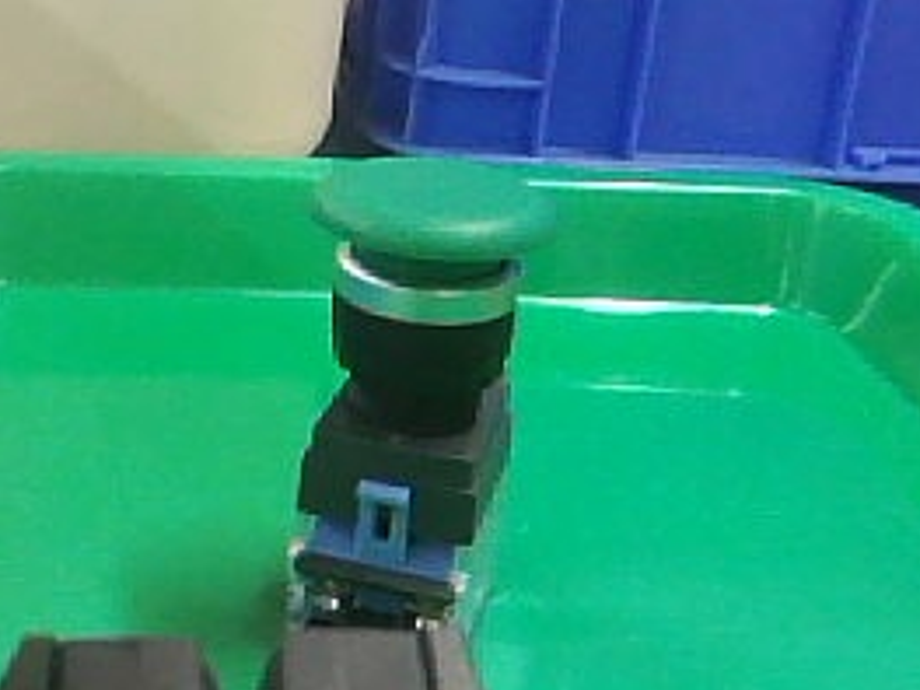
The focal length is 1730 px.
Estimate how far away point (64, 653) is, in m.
0.10
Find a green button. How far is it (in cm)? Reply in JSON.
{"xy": [428, 211], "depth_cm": 25.4}
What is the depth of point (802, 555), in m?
0.32
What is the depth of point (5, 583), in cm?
29.7
